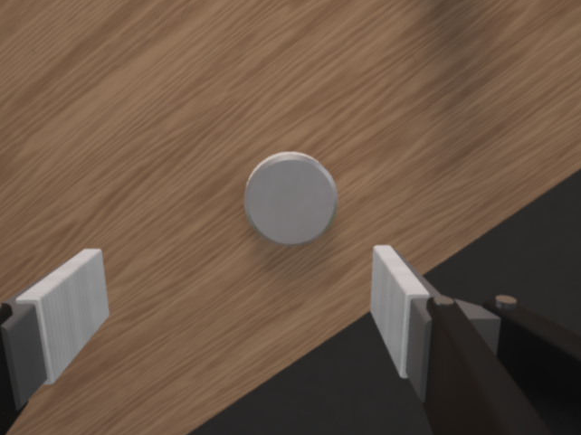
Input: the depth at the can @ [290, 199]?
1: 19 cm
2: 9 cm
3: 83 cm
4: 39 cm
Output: 4: 39 cm
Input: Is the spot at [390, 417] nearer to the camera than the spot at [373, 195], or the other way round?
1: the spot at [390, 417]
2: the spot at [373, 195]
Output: 2: the spot at [373, 195]
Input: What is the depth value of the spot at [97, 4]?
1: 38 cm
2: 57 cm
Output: 1: 38 cm
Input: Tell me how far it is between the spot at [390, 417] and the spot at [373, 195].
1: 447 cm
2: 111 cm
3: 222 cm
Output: 2: 111 cm
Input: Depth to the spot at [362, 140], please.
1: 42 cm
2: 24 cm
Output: 1: 42 cm
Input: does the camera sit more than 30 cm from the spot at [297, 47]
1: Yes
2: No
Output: 1: Yes
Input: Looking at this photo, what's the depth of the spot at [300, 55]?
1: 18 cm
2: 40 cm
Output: 2: 40 cm
